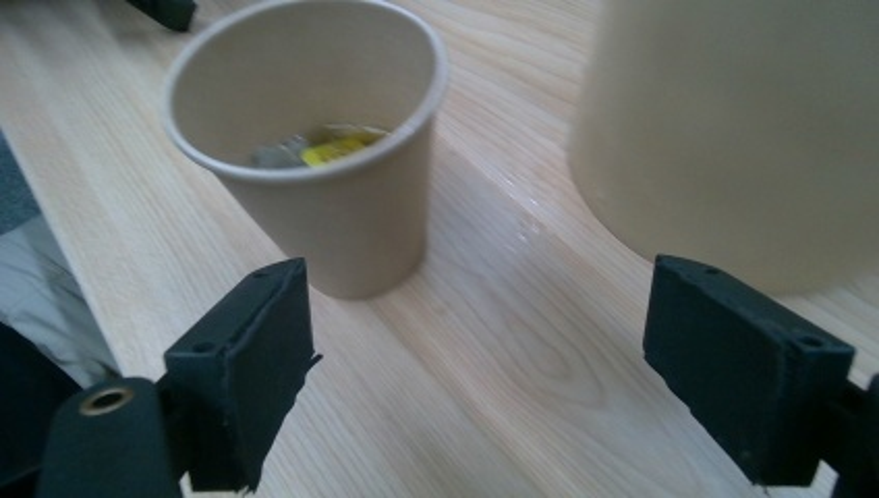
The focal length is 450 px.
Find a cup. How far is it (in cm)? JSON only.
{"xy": [301, 67], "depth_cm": 14.9}
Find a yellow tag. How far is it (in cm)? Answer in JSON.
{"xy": [330, 150], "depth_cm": 16.6}
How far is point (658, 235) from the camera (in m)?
0.163
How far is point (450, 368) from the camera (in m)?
0.156
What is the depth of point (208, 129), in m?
0.130
